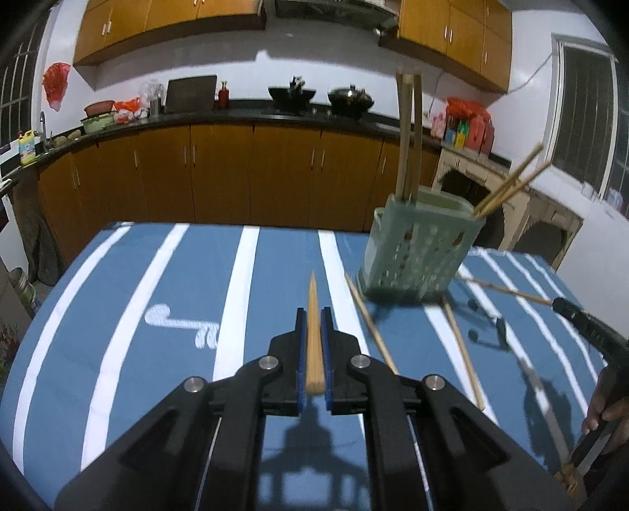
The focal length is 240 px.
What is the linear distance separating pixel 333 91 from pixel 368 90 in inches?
17.35

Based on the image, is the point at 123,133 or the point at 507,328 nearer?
the point at 507,328

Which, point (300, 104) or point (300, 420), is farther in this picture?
point (300, 104)

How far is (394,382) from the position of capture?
67 mm

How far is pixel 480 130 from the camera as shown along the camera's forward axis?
4.605 ft

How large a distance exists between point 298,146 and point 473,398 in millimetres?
1373

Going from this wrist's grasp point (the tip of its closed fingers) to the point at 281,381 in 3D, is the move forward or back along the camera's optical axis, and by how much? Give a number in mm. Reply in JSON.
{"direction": "back", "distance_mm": 58}

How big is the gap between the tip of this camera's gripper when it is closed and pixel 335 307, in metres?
0.170

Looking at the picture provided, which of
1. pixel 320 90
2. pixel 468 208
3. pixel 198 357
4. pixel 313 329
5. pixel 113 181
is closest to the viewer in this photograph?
pixel 313 329

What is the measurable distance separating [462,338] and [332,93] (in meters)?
1.602

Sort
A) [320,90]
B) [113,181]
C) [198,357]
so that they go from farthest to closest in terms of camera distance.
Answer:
1. [320,90]
2. [113,181]
3. [198,357]

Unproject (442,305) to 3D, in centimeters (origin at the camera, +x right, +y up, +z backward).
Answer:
(19.3, -7.3, -32.0)

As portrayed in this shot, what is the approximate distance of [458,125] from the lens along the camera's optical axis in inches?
63.72

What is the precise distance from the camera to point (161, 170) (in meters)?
1.229

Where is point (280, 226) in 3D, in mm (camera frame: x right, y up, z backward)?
(-226, 199, -1596)

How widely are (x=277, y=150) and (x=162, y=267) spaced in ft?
3.815

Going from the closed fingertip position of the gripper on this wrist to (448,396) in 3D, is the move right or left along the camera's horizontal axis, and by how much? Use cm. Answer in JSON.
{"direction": "right", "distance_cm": 4.3}

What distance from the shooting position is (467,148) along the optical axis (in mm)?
1567

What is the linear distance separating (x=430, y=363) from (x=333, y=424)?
0.442 feet

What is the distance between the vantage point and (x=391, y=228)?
0.246m

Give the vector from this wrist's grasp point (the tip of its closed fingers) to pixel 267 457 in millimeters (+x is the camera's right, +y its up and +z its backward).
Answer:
(-37, -128, -11)

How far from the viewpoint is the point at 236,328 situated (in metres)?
0.247

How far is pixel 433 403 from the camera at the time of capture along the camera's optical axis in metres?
0.057

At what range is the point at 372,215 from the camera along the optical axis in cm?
160.9

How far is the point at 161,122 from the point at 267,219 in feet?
3.130

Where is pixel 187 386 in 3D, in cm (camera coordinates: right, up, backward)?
(-4.1, -4.2, -6.2)
